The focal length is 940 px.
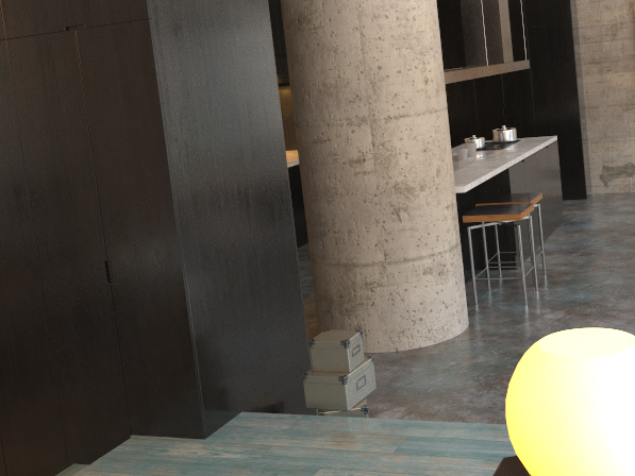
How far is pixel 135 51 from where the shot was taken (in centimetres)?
373

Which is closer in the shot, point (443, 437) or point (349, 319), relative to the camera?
point (443, 437)

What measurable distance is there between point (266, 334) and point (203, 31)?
4.66 feet

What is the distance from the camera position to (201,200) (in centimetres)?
398

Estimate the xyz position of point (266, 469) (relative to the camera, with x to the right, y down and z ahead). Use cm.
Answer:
(-19, 86, 360)

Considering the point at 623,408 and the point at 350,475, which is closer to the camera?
the point at 623,408

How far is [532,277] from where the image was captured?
7867mm

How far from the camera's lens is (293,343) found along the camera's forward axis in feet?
15.4

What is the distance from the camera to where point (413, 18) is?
19.9 feet

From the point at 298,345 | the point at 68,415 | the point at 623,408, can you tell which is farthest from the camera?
the point at 298,345

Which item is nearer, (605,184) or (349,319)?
(349,319)

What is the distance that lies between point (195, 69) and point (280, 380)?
5.08ft

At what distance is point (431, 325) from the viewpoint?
20.9ft

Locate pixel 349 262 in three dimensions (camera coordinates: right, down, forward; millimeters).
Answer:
(214, 165, 6310)

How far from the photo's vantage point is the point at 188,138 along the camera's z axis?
390 centimetres

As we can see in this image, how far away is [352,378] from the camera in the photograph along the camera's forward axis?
4.10 meters

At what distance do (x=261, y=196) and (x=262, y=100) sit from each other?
1.50ft

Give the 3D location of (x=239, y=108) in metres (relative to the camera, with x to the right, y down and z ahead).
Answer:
(-0.35, -0.59, 4.28)

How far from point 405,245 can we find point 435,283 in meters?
0.35

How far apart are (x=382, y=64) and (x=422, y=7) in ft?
1.63

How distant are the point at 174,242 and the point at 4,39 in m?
1.14

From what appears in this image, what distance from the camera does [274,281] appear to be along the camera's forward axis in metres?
4.53

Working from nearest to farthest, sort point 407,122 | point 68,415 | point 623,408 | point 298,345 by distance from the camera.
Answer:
point 623,408, point 68,415, point 298,345, point 407,122
